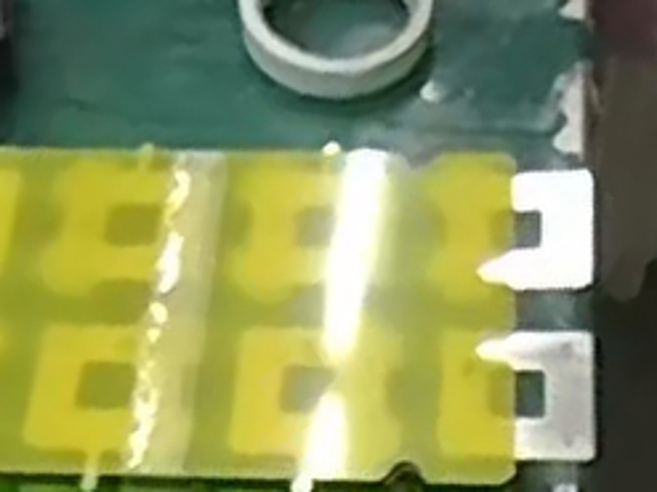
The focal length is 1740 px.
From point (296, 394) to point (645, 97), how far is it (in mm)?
811

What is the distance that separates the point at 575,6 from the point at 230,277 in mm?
334

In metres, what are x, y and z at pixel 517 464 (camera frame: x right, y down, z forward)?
(0.060, 0.070, 0.551)

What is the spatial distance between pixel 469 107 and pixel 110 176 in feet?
0.822

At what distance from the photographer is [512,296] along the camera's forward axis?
0.600 meters

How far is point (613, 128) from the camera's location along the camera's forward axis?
135.8 centimetres

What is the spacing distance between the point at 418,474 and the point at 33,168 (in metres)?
0.191

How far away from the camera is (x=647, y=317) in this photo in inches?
58.70

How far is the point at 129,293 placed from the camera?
0.600m

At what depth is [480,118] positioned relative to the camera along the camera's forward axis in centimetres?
82.8

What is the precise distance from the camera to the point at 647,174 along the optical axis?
138.1cm

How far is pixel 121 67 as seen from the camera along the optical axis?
864 mm

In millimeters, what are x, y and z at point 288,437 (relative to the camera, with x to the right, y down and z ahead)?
(-13, 63, 568)

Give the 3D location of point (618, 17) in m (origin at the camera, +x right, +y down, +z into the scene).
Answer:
(0.211, -0.166, 1.274)

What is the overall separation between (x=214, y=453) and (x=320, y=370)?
4.5 centimetres

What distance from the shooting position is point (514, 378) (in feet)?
1.877

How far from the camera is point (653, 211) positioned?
55.41 inches
